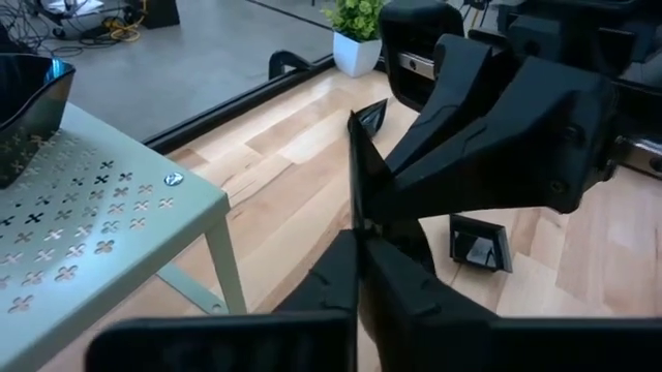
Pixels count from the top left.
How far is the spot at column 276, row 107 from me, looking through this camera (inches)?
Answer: approximately 20.5 in
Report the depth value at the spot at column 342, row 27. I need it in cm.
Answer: approximately 57.1 cm
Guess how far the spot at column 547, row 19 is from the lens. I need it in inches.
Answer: approximately 5.0 in
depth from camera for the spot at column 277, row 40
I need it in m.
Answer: approximately 2.907 m
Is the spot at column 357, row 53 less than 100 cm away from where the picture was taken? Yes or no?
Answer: yes
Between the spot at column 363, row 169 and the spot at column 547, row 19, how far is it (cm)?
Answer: approximately 9.5 cm
